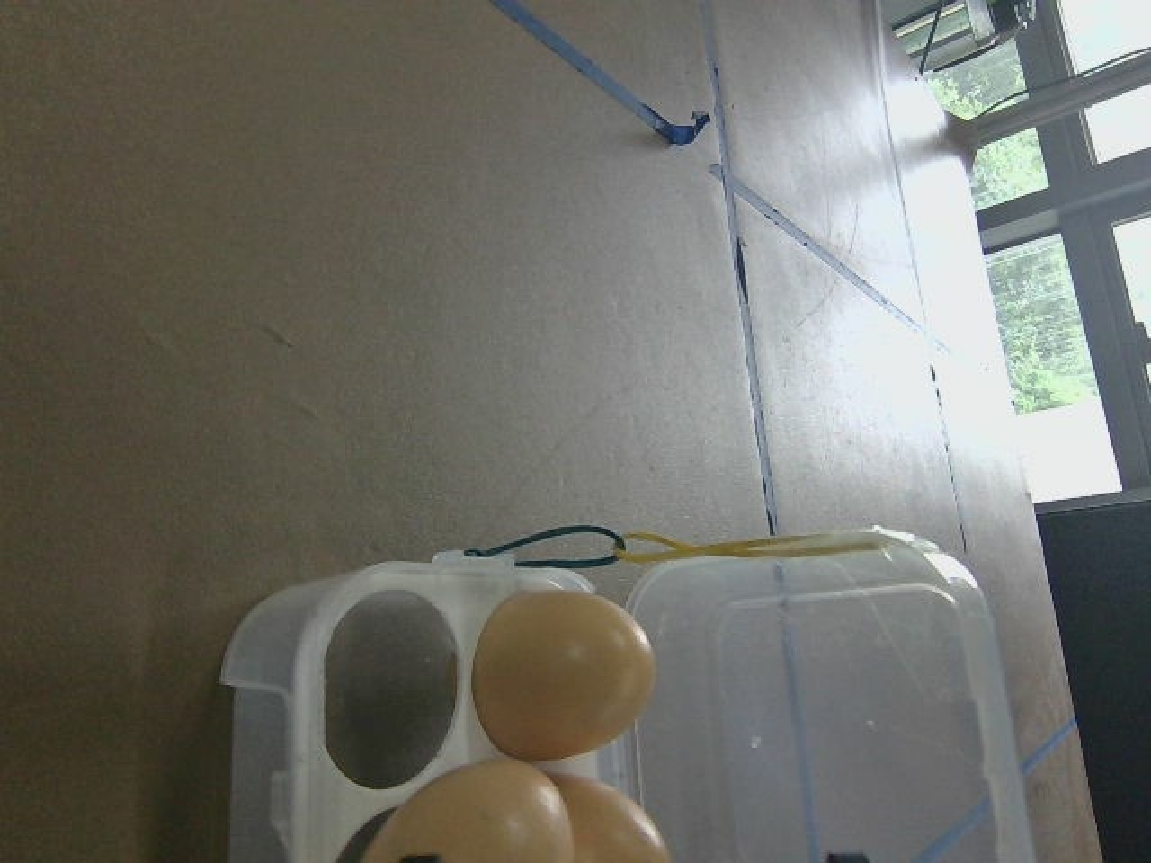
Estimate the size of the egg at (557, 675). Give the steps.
Real size ≈ 4.5 cm
Opposite edges: (473, 675), (653, 675)
Size in pixels = 653 - 473 = 180 px
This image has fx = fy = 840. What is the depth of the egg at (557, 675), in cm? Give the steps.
Depth = focal length × real size / size in pixels = 840 × 4.5 / 180 = 21.0 cm
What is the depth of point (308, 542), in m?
0.21
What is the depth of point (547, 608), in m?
0.21
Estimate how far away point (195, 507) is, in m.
0.19
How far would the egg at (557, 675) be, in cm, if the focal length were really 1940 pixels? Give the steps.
Depth = focal length × real size / size in pixels = 1940 × 4.5 / 180 = 48.5 cm
